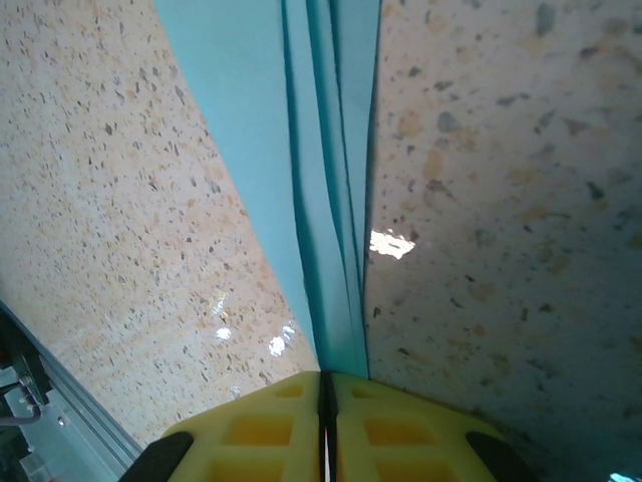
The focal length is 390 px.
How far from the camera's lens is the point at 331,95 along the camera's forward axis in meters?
0.06

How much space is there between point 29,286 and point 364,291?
0.28 metres

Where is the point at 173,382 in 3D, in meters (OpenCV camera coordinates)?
(-0.061, 0.056, 0.160)

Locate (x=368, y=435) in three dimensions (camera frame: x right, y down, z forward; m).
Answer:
(0.008, 0.033, 0.068)

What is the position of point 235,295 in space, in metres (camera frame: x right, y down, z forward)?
(-0.024, 0.014, 0.106)

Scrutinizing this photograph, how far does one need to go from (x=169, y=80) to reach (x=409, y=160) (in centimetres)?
6.3

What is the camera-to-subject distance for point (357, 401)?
0.07 m

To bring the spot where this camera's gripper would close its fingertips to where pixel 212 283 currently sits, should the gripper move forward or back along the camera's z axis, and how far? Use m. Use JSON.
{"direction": "forward", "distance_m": 0.019}

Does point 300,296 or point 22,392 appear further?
point 22,392

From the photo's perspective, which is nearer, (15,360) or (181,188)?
(181,188)

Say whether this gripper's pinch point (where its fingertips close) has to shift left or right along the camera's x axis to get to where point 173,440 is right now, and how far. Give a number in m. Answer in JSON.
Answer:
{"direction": "left", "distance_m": 0.025}

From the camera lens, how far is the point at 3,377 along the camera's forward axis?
0.41 metres

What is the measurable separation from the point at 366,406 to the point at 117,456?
0.29m

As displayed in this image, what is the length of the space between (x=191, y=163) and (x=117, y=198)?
0.162 ft

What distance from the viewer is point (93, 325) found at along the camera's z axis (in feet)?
0.67

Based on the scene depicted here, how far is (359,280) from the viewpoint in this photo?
0.248 feet

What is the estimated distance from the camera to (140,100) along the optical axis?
102 mm

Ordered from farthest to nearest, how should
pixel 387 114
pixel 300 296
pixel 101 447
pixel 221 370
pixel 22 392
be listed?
1. pixel 22 392
2. pixel 101 447
3. pixel 221 370
4. pixel 300 296
5. pixel 387 114

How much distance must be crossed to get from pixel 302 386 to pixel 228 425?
1.9 cm

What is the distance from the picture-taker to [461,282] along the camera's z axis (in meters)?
0.06

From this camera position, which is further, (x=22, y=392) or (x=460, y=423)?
(x=22, y=392)

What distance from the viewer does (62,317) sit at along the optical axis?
24.0 centimetres

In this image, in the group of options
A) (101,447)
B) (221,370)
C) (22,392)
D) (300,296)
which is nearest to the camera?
(300,296)

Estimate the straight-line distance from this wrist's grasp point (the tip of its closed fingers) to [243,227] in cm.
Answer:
4.4

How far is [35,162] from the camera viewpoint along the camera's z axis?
0.559 ft

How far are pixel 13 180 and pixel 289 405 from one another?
211 millimetres

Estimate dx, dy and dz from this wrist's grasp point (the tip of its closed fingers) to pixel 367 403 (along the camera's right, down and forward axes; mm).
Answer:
(7, -5, -21)
